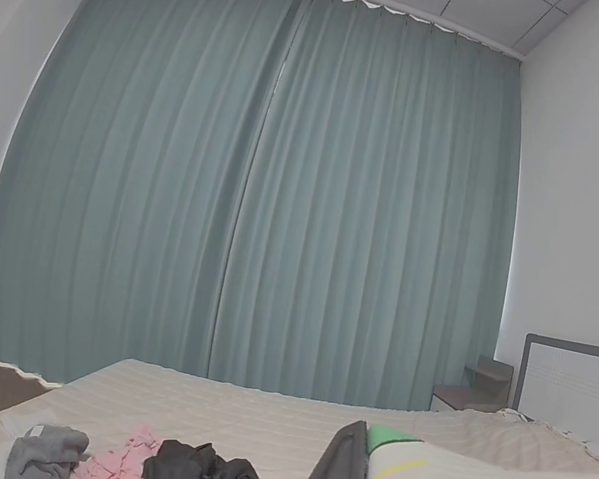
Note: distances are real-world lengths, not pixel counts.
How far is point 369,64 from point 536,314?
5.962ft

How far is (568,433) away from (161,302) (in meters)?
2.008

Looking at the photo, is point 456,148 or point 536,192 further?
point 456,148

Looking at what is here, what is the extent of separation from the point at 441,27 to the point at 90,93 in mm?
2410

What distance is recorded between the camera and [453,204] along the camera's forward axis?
1.809 meters

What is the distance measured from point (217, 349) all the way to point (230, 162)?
100.7 cm

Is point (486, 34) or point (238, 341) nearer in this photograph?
point (238, 341)

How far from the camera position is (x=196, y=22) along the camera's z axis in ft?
6.330

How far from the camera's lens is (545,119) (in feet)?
5.267

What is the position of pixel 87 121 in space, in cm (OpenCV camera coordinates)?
(-133.2, -72.6, 183.7)

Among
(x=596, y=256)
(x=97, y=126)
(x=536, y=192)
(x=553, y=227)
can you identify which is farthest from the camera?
(x=97, y=126)

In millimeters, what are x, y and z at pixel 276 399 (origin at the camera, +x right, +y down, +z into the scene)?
(-116, 675, 1302)

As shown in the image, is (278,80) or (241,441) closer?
(241,441)

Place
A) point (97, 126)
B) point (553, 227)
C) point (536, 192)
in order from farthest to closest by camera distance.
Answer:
point (97, 126) > point (536, 192) > point (553, 227)

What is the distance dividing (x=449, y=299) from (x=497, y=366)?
0.490 metres

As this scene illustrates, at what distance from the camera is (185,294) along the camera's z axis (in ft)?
5.620

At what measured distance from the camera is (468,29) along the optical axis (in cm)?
193.7

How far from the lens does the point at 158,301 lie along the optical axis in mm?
1716

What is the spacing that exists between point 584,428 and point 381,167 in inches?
65.70

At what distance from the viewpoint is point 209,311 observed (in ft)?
5.557

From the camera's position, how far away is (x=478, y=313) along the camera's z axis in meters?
1.740

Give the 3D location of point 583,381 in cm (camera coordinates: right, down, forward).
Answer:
(115.5, 59.5, 93.9)

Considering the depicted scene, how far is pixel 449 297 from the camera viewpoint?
174.7 centimetres
